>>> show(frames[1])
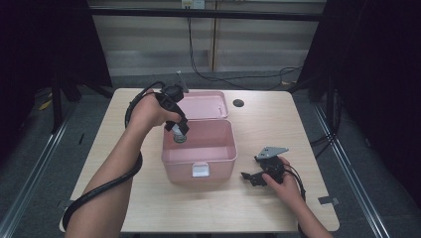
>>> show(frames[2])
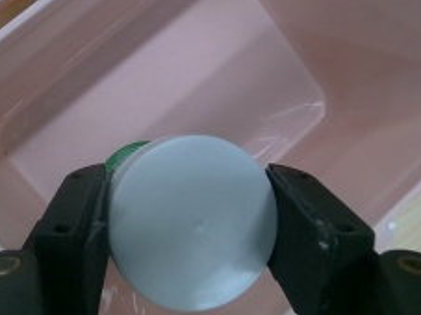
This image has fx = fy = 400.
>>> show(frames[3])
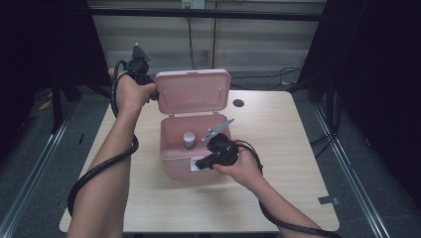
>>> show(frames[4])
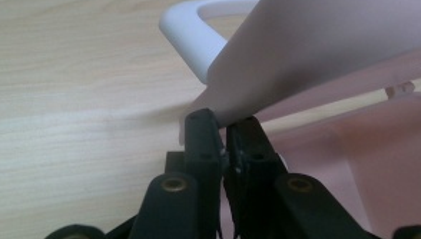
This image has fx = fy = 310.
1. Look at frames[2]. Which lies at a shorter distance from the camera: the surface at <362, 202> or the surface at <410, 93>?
the surface at <362, 202>
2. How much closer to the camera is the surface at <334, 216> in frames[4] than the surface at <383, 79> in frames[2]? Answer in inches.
7.6 in
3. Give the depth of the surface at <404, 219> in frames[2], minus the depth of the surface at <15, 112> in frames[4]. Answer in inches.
2.7 in
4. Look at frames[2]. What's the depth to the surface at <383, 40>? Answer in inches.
9.5 in
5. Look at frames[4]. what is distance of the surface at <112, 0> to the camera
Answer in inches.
13.0 in
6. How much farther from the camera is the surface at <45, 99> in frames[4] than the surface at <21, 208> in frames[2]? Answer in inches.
3.7 in
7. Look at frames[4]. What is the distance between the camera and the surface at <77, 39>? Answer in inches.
12.3 in
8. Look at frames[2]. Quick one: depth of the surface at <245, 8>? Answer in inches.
11.5 in
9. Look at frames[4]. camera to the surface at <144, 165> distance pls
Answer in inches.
12.2 in
